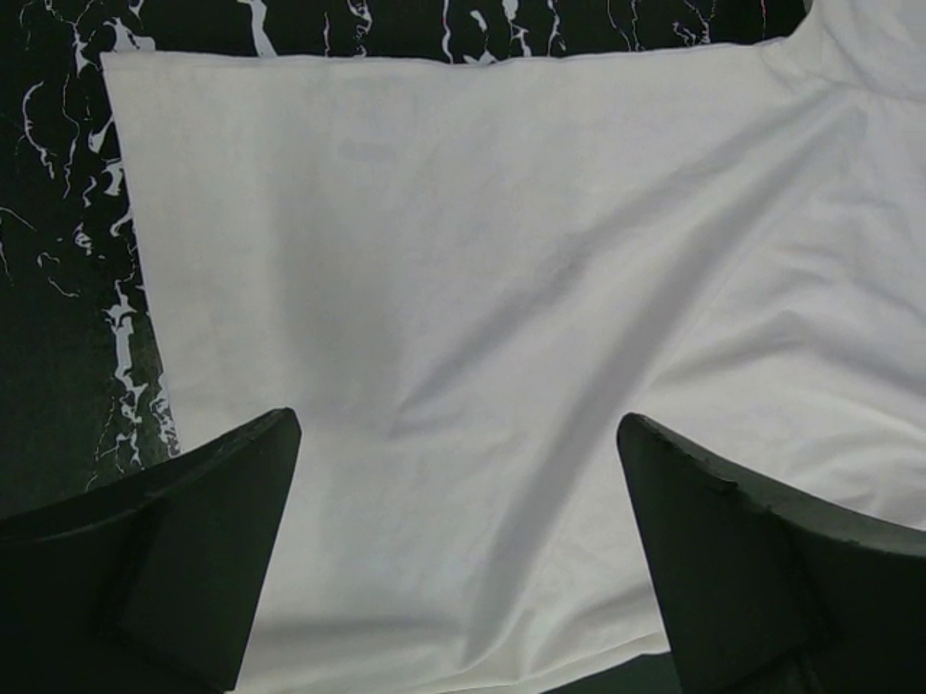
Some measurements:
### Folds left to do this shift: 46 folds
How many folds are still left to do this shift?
There are 46 folds left to do this shift.

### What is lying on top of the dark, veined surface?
A white cloth is spread out on top of it.

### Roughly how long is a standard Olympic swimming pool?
50 metres

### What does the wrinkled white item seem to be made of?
Thin woven fabric, perhaps cotton

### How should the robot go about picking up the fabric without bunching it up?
Pinch it gently by a corner or edge and lift slowly so it hangs freely.

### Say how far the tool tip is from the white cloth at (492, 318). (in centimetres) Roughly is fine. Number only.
16

